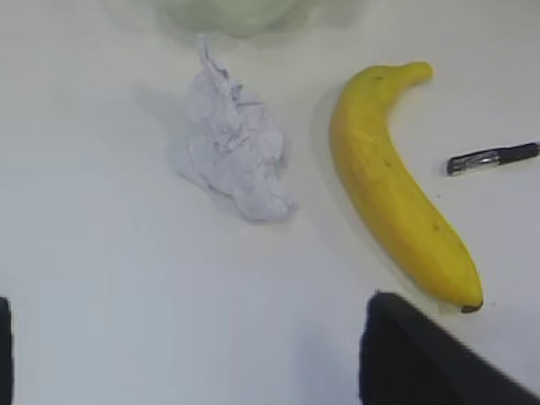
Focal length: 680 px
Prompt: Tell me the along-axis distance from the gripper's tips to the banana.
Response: Approximately 28.3 centimeters

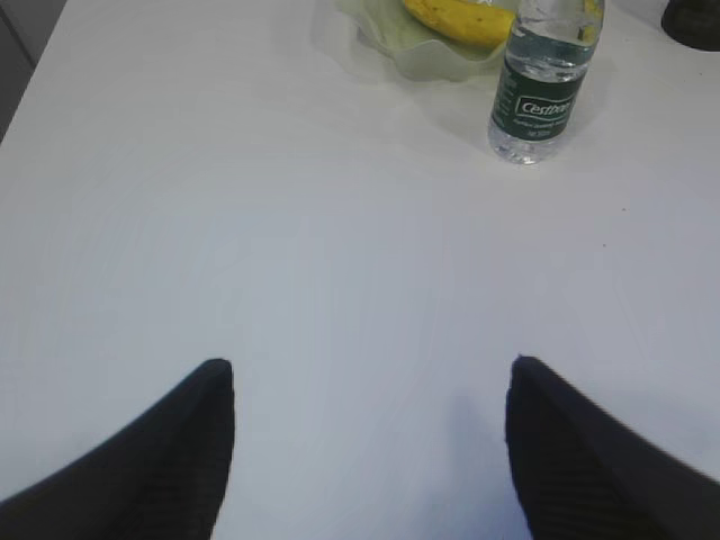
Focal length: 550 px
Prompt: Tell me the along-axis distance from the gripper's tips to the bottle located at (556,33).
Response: Approximately 29.7 centimeters

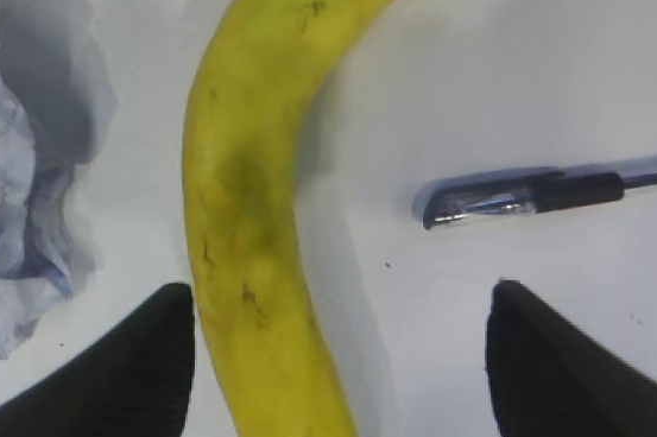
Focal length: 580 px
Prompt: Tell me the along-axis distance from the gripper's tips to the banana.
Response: Approximately 5.5 centimeters

